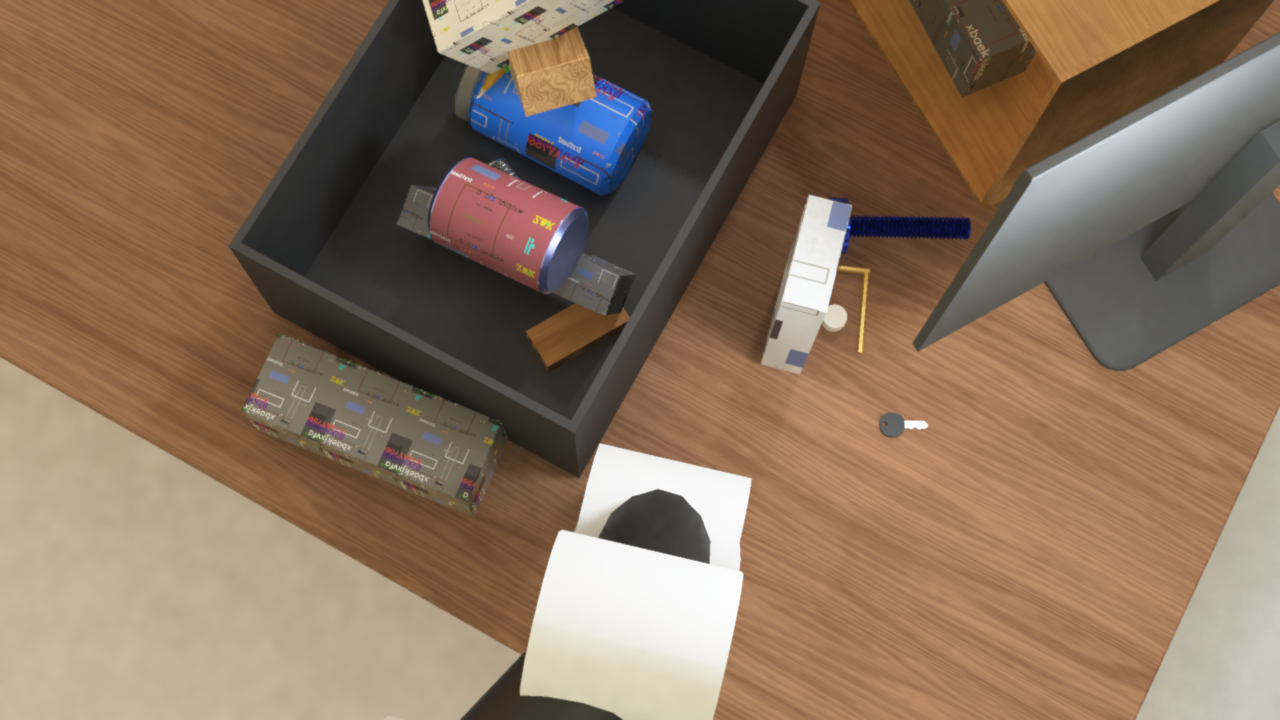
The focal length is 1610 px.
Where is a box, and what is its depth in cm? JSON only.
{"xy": [806, 283], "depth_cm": 120.8}
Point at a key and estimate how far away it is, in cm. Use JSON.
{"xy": [898, 425], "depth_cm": 136.0}
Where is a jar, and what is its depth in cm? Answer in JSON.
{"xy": [564, 133], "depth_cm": 134.0}
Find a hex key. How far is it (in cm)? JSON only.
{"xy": [863, 301], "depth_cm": 138.8}
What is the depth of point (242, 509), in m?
1.992
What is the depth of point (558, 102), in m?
1.295
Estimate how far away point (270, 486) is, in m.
1.341
